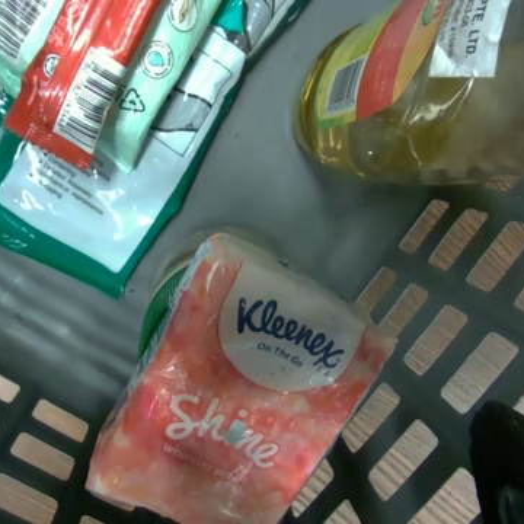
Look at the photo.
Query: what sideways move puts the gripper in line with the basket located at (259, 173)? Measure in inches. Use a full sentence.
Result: The off-center distance of the basket located at (259, 173) from the gripper centerline is 0.5 inches right.
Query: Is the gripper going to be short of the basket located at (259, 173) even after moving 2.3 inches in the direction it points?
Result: Yes.
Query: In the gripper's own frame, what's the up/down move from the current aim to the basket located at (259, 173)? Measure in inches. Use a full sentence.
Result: On the wrist cam picture, the basket located at (259, 173) is away from where the fingers aim, vertically, by 0.5 inches up.
